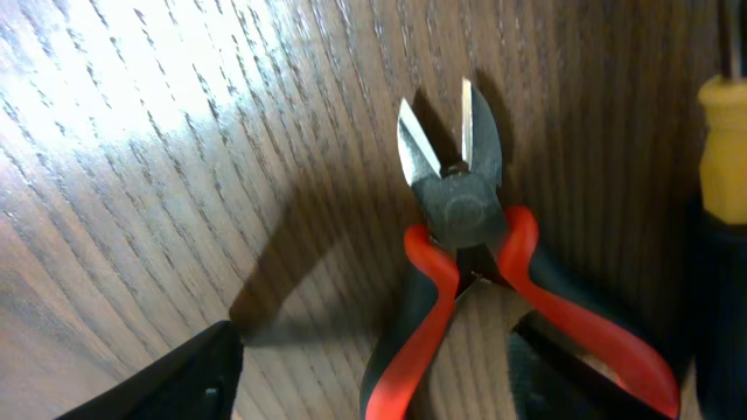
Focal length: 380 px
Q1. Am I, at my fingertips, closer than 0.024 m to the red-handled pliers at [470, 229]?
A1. no

